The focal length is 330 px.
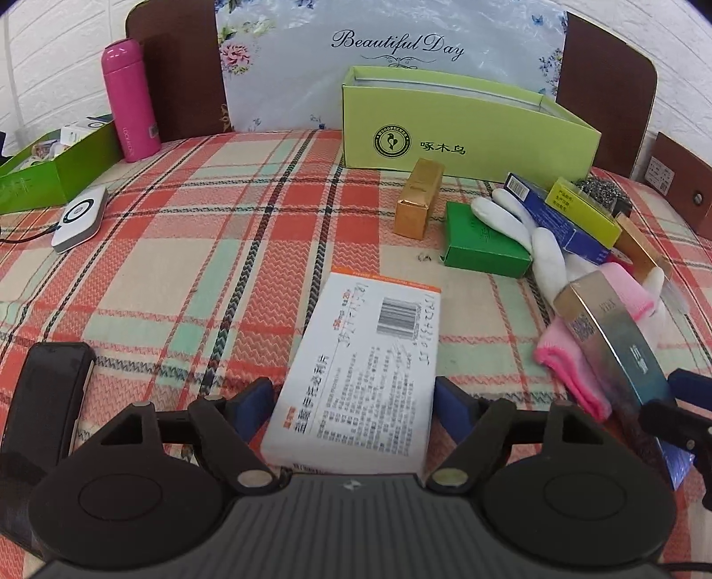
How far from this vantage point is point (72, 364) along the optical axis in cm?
14.9

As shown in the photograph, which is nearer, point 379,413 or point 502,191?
point 379,413

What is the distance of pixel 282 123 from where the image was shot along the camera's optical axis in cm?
42.7

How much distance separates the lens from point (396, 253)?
235 mm

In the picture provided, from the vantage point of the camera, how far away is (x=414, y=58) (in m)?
0.345

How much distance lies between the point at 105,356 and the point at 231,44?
1.361ft

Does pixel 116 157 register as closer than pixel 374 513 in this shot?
No

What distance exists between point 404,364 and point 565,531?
0.106 meters

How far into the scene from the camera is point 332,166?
32.1 cm

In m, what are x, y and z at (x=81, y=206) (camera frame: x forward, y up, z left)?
(0.258, 0.102, 0.292)

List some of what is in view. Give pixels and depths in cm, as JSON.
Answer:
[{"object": "plaid tabletop", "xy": [177, 267], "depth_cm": 22.0}, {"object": "lime-green open box", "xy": [467, 134], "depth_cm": 27.7}, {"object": "small green box", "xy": [483, 245], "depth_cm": 21.4}, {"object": "white medicine box", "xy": [369, 370], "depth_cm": 14.0}, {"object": "pink flask", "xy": [128, 98], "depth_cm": 32.2}, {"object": "gold box", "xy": [418, 205], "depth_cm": 22.6}]

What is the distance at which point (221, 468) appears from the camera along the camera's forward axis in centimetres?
6.2

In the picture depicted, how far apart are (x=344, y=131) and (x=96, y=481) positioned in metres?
0.317

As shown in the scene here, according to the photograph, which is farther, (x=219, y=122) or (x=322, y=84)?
(x=219, y=122)

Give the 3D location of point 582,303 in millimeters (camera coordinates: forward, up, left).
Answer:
(153, -2, -130)

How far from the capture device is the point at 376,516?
50 millimetres

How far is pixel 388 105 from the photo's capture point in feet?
0.863

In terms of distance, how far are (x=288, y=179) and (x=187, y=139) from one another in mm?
268
